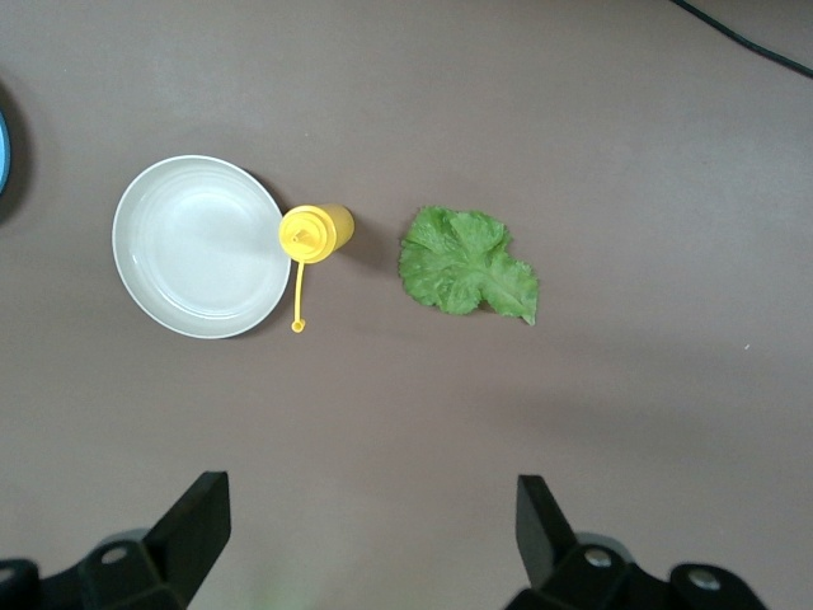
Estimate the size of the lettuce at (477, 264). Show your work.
Physical size ≈ 14.9 cm
Opposite edges: (399, 254), (535, 272)
Apparent size = √((535 - 399)² + (272 - 254)²) = 137 px
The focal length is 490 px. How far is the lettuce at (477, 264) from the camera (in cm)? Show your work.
Distance from the camera = focal length × physical size / apparent size = 490 × 14.9 / 137 = 53.3 cm
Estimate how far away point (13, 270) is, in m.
0.574
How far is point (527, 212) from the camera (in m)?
0.524
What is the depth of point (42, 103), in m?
0.529
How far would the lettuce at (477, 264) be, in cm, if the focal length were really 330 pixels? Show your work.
Distance from the camera = focal length × physical size / apparent size = 330 × 14.9 / 137 = 35.9 cm
